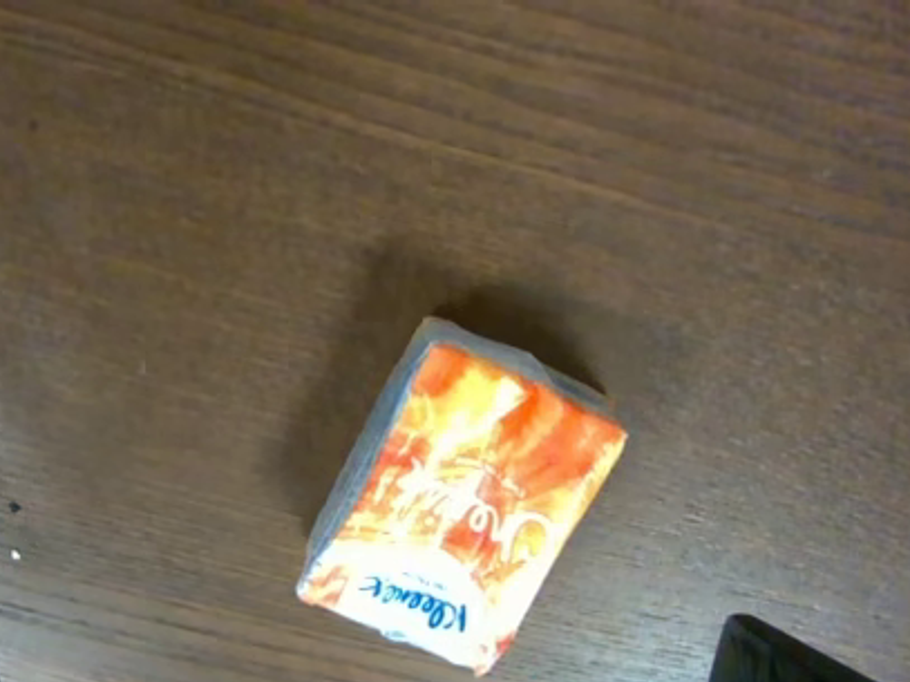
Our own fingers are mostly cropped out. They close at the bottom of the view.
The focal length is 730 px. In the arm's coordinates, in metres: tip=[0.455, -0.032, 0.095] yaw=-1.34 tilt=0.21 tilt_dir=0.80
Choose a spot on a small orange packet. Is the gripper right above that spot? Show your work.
Small orange packet: at (488, 446)
Spot straight below the gripper: (394, 461)
Error right in the picture ≈ 0.022 m
Error up in the picture ≈ 0.004 m
Picture right, in the arm's axes = (cos(yaw), sin(yaw)) = (cos(-1.34), sin(-1.34)) = (0.229, -0.973)
Picture up, in the arm's axes = (-sin(yaw), cos(yaw)) = (0.973, 0.229)
Move = error right × picture right + error up × picture up = 0.022 × (0.229, -0.973) + 0.004 × (0.973, 0.229) = (0.009, -0.020) m
Goal = tip + move = (0.455, -0.032) + (0.009, -0.020) = (0.464, -0.052) m
Distance to move = √(0.009² + (-0.020)²) = 0.022 m
Lined up (within 0.02 m)? 0.022 ≥ 0.02, so no
